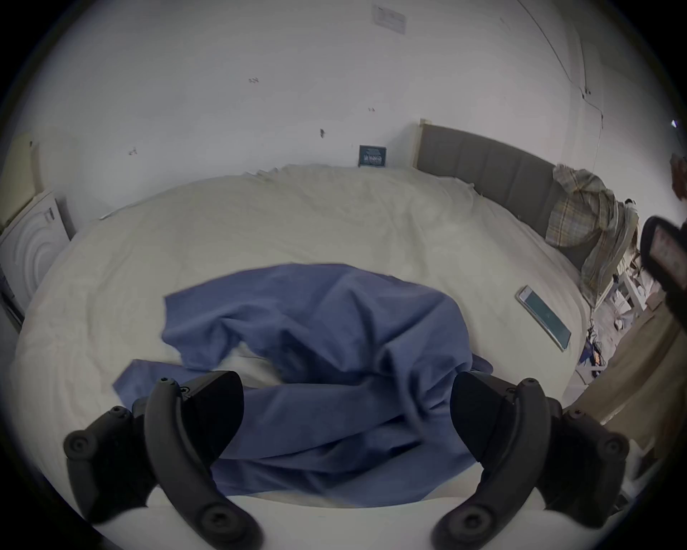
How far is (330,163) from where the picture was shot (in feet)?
3.25

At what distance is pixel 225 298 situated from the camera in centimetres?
24.6

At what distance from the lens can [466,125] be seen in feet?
3.48

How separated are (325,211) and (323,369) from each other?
1.266ft

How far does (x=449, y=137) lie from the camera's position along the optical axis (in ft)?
2.62

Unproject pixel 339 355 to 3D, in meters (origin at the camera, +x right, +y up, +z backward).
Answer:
(-0.004, -0.069, -0.167)

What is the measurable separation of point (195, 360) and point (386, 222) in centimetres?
43.5

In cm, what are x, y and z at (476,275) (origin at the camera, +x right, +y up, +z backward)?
(26.3, 0.0, -35.0)

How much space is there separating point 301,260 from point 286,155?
81.9 cm

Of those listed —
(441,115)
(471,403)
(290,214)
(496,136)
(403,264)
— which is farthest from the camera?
(496,136)

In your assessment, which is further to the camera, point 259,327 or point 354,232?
point 354,232

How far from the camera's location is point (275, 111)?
71.1cm

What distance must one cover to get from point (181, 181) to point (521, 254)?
1.37 metres

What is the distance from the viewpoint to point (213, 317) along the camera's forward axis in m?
0.19

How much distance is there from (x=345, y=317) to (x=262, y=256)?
0.690 feet

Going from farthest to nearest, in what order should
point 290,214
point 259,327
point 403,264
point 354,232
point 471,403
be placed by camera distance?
point 290,214 → point 354,232 → point 403,264 → point 259,327 → point 471,403

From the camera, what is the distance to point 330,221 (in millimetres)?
437

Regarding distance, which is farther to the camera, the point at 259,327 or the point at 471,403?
the point at 259,327

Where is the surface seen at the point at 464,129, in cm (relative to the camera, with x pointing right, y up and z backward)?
(89.4, 108.0, -108.1)

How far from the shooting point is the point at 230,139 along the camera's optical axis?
0.71 m

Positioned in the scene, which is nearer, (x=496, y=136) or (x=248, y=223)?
(x=248, y=223)

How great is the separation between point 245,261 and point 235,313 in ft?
0.47

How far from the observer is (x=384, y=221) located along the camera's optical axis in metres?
0.45
